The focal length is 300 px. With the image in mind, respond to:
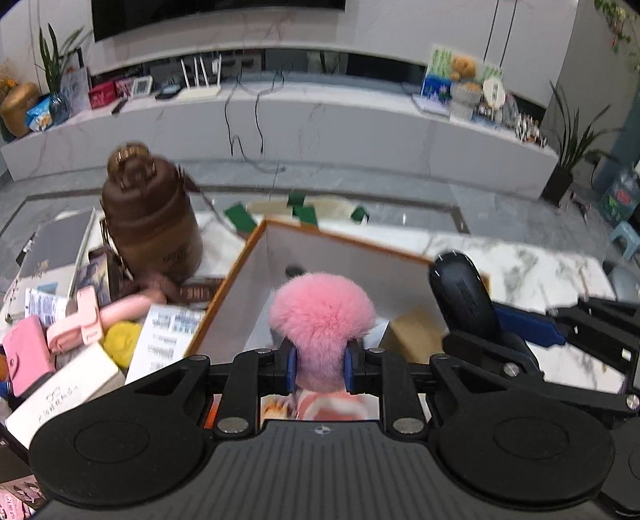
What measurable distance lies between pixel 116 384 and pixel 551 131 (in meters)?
2.00

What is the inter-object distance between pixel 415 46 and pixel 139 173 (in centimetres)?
135.4

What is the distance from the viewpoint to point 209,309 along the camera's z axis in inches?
7.79

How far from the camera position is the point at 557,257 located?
17.56 inches

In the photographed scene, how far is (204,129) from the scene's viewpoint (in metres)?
1.13

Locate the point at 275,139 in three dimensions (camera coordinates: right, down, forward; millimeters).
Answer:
(-196, -549, 1185)

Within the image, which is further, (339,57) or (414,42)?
(339,57)

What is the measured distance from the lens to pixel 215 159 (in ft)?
4.10

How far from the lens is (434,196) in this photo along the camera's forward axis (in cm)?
121.2

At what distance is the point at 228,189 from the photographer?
3.719 feet

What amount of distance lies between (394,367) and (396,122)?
1233 millimetres

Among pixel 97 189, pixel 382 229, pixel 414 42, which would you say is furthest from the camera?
pixel 97 189

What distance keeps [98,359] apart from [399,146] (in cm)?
127.9

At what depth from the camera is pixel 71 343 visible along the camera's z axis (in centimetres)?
24.7

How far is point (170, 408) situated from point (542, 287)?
520 millimetres

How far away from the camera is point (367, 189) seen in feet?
3.92

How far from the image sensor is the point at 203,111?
1.06 meters

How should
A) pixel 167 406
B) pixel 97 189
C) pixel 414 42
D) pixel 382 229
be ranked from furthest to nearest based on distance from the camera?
pixel 97 189
pixel 414 42
pixel 382 229
pixel 167 406

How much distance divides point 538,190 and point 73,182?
254.3 cm

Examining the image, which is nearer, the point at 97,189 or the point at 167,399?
the point at 167,399

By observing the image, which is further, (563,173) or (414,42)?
(563,173)

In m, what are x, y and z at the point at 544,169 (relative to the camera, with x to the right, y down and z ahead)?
(1.159, -0.514, 1.175)

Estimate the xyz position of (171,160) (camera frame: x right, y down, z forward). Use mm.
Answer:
(-716, -511, 1235)
